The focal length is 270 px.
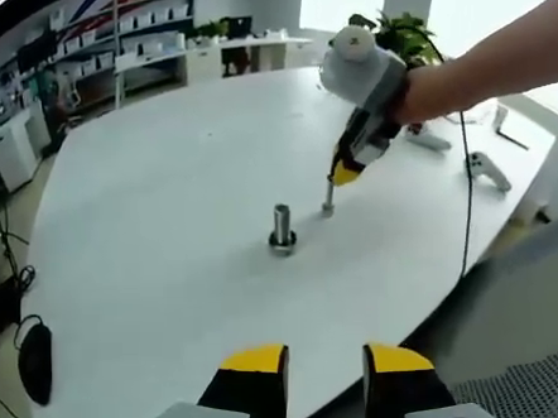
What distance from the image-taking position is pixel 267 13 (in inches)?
168.12

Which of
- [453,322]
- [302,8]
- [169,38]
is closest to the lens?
[453,322]

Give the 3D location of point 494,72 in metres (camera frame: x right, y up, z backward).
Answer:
(0.186, 0.131, -0.161)

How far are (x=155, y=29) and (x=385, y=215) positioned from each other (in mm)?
5571

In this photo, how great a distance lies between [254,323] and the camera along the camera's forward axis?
10.83 inches

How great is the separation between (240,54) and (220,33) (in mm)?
773

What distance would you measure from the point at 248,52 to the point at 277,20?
1314mm

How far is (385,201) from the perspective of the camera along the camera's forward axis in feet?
1.41

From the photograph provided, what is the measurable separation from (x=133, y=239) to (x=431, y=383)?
422mm

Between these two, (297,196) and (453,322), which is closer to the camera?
(453,322)

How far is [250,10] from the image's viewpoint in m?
4.43

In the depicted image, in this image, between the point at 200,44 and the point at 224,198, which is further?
the point at 200,44

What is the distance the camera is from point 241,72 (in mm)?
3810

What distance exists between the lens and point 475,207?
0.41 metres

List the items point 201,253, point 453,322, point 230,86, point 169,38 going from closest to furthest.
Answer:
point 453,322
point 201,253
point 230,86
point 169,38

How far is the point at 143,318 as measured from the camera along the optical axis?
27.8 centimetres

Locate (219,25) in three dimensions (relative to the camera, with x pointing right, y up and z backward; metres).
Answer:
(-0.849, 2.298, -2.762)

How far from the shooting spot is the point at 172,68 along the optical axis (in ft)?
14.49

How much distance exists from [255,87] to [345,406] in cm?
102.4

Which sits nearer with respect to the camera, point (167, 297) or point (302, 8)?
point (167, 297)

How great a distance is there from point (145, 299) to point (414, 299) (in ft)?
1.11

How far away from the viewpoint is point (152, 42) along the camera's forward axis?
3.95 m

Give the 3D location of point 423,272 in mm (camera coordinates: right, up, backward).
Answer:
(192, -84, -314)
